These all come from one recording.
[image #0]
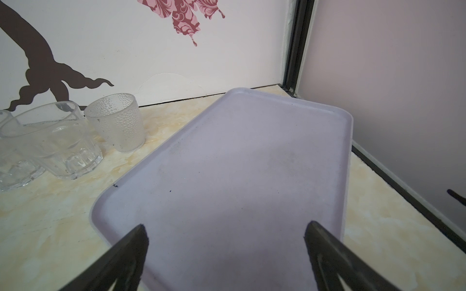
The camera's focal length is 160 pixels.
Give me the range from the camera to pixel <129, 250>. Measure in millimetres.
79 millimetres.
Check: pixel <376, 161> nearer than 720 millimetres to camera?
Yes.
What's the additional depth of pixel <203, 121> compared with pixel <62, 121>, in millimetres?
135 millimetres.
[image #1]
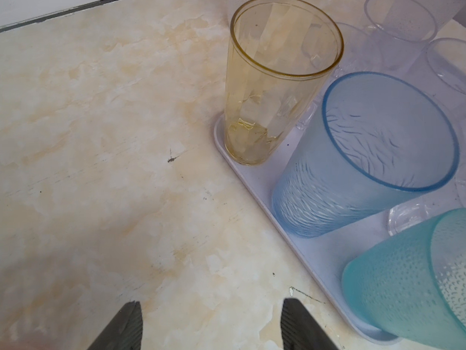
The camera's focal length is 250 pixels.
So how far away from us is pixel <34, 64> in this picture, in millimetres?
315 millimetres.
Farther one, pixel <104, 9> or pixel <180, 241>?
Pixel <104, 9>.
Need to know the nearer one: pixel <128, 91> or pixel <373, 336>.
Pixel <373, 336>.
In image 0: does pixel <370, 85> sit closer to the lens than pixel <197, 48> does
Yes.
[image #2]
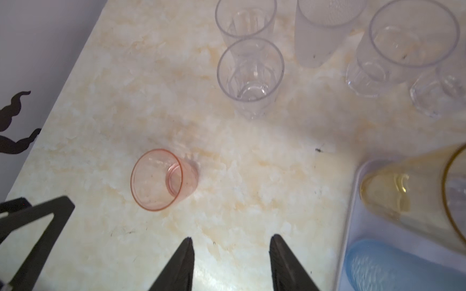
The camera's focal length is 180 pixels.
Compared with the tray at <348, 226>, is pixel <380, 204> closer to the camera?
Yes.
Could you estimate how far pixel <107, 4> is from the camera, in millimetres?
416 millimetres.
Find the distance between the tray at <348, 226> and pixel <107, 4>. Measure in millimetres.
635 millimetres.
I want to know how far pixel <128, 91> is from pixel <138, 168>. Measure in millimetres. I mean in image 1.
109 millimetres.
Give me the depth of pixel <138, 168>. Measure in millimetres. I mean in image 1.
277 millimetres.
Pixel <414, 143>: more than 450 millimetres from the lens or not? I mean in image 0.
No.
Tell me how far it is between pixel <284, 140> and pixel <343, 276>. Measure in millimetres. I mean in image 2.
184 millimetres.
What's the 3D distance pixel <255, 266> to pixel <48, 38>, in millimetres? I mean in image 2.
607 millimetres.
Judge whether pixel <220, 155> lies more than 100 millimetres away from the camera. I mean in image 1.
Yes.
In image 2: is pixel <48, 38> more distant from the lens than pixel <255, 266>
Yes.
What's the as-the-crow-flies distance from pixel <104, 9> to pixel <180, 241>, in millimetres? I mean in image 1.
365 millimetres.
